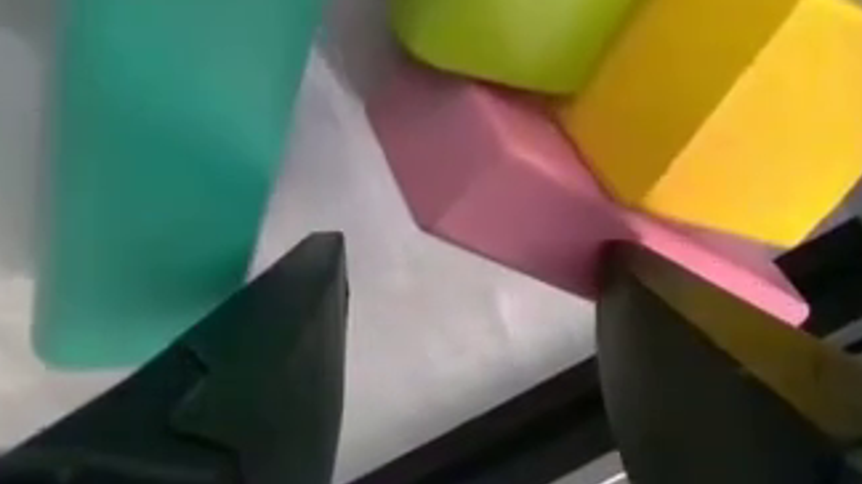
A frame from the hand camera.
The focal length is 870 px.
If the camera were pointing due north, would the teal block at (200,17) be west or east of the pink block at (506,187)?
west

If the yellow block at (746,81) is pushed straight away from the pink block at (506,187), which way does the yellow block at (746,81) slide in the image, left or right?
right

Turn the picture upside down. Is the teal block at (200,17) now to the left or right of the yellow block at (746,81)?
right

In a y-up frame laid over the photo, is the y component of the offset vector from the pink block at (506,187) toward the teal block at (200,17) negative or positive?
positive

